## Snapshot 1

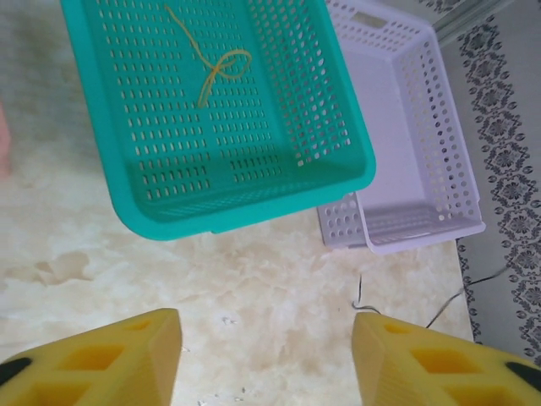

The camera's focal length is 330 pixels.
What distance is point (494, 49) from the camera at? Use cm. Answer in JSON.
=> {"result_cm": 61.1}
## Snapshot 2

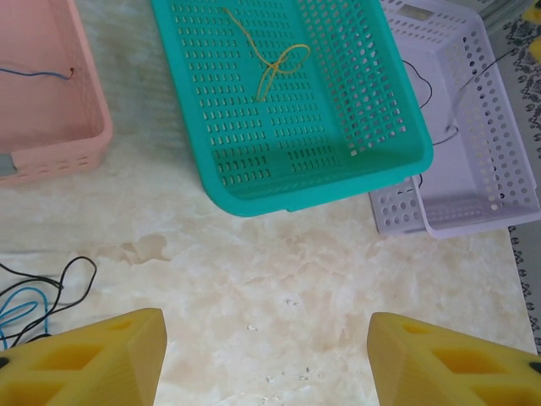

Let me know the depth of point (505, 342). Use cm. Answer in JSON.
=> {"result_cm": 49.2}
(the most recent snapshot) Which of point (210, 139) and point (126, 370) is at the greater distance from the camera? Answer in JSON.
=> {"result": "point (210, 139)"}
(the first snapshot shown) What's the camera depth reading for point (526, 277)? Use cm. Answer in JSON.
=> {"result_cm": 55.2}
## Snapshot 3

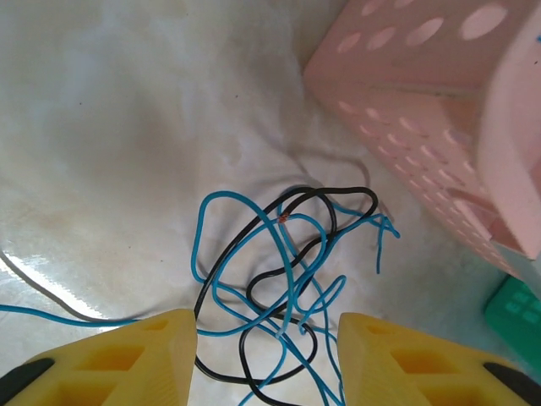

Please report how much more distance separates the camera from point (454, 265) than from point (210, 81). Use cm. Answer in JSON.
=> {"result_cm": 12.1}
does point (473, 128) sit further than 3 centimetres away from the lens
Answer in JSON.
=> {"result": true}
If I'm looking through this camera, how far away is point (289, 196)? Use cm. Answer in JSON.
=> {"result_cm": 14.9}
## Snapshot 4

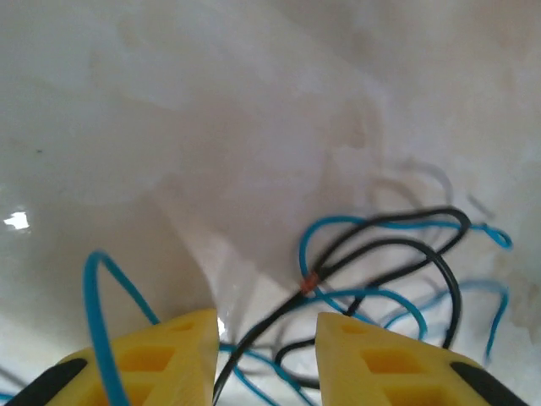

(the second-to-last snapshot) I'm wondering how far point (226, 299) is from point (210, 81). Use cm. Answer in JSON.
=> {"result_cm": 9.7}
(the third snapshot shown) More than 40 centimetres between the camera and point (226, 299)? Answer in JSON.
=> {"result": false}
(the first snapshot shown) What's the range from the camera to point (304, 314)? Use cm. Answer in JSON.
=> {"result_cm": 39.3}
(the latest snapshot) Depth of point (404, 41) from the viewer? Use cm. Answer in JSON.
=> {"result_cm": 8.5}
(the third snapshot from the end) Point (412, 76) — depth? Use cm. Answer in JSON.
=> {"result_cm": 54.3}
